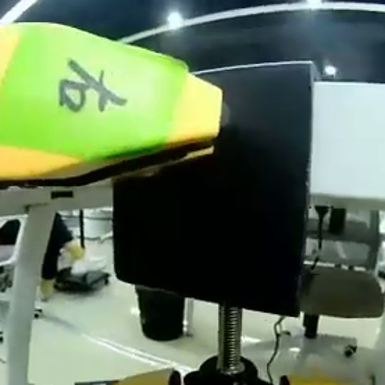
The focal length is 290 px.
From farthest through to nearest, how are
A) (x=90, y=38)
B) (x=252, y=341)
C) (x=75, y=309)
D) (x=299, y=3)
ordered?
(x=299, y=3) → (x=75, y=309) → (x=252, y=341) → (x=90, y=38)

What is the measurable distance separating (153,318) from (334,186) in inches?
57.84

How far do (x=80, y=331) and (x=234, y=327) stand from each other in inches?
61.78

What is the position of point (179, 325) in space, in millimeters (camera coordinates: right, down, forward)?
(-79, 678, 1397)

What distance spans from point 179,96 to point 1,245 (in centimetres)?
165.7

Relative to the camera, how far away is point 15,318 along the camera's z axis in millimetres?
516

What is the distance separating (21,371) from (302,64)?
755mm

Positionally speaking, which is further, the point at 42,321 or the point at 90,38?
the point at 42,321

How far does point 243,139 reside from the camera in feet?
0.190

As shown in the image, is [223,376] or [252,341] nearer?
[223,376]

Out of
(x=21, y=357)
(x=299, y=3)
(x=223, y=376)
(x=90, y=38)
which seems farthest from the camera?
(x=299, y=3)

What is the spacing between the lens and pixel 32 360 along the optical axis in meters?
1.009

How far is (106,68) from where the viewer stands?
49 mm

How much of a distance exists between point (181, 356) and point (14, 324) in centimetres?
87.3

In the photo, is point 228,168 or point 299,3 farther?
point 299,3

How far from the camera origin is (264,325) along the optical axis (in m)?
1.469

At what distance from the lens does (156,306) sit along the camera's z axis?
53.54 inches

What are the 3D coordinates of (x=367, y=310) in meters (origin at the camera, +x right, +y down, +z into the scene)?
(0.543, 0.361, 0.744)

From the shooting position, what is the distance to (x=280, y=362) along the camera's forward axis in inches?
41.22

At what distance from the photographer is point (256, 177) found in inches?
2.24

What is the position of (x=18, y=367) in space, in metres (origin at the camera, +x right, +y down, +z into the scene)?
(-0.423, 0.376, 0.502)

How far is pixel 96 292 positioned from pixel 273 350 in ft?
4.344

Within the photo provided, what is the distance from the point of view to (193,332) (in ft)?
4.639
